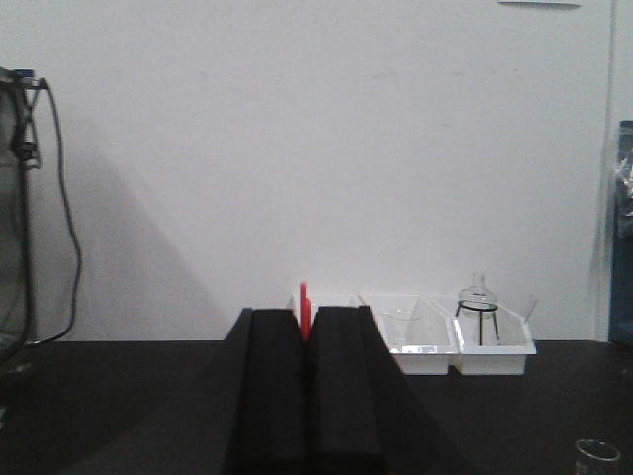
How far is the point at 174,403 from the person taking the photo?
80mm

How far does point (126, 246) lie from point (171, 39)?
0.470 meters

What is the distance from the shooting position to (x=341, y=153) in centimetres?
113.2

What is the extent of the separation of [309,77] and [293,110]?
0.268ft

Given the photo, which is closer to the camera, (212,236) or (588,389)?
(588,389)

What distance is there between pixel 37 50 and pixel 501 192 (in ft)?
3.581

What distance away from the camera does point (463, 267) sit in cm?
118.8

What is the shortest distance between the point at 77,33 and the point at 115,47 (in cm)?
8.1

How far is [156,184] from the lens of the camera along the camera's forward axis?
1096mm

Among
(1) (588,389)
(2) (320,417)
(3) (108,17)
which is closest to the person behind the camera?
(2) (320,417)

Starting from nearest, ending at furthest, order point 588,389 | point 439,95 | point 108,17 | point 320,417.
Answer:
point 320,417
point 588,389
point 108,17
point 439,95

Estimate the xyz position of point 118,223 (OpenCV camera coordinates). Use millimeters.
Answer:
(-417, 14, 1094)

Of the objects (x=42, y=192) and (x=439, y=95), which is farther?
(x=439, y=95)

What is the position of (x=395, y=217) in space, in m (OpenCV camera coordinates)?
(0.213, 0.001, 1.159)

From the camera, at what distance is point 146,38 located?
1.068 m

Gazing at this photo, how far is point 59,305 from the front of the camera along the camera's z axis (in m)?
1.097

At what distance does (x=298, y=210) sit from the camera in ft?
3.720

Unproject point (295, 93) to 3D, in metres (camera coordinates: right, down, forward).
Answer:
(-0.022, -0.280, 1.110)

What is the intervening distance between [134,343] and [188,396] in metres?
1.116

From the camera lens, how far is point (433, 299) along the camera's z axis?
1.163m

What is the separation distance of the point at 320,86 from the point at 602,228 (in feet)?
2.542

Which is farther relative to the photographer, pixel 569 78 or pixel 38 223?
pixel 569 78

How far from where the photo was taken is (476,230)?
118.2 centimetres
